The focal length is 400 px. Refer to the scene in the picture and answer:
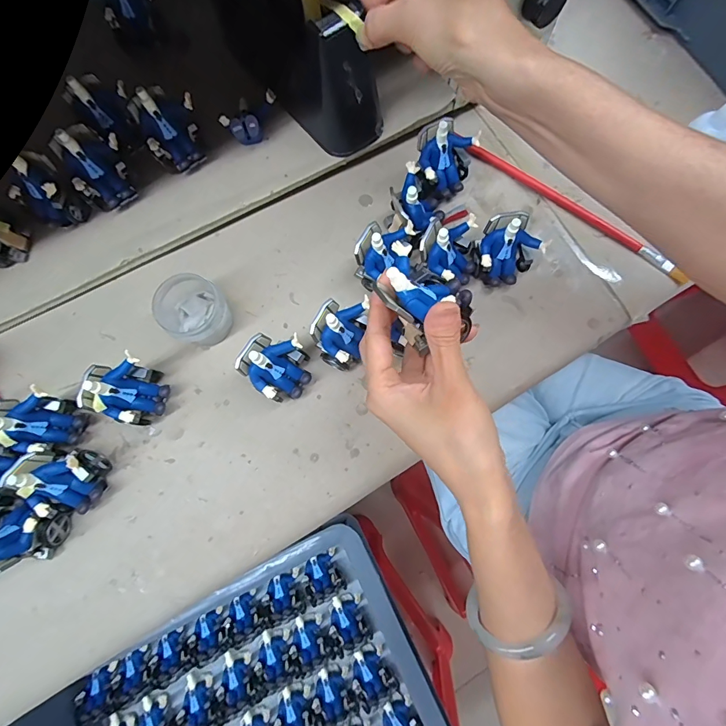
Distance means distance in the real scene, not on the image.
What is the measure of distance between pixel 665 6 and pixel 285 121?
402 millimetres

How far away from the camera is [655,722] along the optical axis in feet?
0.567

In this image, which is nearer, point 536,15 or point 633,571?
point 633,571

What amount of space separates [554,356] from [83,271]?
432mm

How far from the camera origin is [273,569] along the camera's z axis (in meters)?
0.431

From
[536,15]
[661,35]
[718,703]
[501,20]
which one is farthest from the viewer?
[661,35]

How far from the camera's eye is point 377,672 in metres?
0.492

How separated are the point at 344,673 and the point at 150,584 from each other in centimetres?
31.0

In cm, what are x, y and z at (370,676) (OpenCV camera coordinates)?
(0.9, 38.2, 49.2)

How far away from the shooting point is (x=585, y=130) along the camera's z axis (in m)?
0.234

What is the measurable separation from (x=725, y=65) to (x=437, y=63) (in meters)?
0.364

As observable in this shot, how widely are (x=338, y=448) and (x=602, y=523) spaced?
0.204 metres

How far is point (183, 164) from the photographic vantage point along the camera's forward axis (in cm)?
36.4

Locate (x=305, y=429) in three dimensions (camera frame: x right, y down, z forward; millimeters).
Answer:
(-50, 58, 350)

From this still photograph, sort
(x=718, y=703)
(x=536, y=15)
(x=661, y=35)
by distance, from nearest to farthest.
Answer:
(x=718, y=703), (x=536, y=15), (x=661, y=35)

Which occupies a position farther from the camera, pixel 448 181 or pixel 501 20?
pixel 448 181

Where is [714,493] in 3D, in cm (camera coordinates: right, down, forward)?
(20.3, 7.6, 23.4)

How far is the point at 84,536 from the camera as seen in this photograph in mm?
335

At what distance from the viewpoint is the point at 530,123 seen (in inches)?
9.78

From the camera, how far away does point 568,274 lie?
0.375m

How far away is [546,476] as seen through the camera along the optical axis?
399 millimetres

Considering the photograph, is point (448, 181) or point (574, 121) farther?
point (448, 181)

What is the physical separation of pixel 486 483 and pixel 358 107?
1.011ft
